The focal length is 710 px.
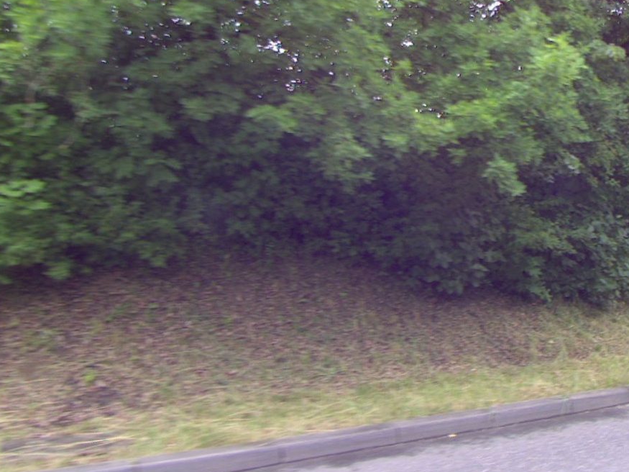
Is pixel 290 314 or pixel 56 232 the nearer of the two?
pixel 56 232

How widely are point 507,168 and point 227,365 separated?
3.21 meters

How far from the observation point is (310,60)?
581cm

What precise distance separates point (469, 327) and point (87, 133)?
4839mm

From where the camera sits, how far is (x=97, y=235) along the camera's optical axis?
7.10 m

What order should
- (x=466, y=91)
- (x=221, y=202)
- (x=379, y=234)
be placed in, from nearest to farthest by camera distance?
(x=466, y=91) < (x=221, y=202) < (x=379, y=234)

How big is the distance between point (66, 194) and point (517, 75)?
4607mm

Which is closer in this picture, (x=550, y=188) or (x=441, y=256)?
(x=441, y=256)

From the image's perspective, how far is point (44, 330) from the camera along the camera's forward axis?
634 cm

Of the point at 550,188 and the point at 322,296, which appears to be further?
the point at 550,188

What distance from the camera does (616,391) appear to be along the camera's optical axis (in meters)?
6.92

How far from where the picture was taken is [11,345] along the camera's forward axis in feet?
20.2

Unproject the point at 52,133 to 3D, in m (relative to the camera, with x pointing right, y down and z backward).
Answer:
(-2.54, -0.95, -7.02)

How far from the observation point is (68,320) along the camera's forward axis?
21.4 ft

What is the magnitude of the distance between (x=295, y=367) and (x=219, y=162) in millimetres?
2759

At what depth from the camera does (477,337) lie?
8318 millimetres

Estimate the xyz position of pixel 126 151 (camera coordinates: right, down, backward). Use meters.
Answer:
(-1.88, -0.81, -7.19)

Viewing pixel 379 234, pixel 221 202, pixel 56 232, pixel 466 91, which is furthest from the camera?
pixel 379 234

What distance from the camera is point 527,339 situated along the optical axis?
8.67 metres

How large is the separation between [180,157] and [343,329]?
257 centimetres

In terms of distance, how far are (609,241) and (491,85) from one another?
11.8ft

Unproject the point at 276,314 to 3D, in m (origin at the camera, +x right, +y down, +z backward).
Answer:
(-0.40, 0.80, -7.56)

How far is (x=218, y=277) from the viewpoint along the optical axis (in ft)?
25.5
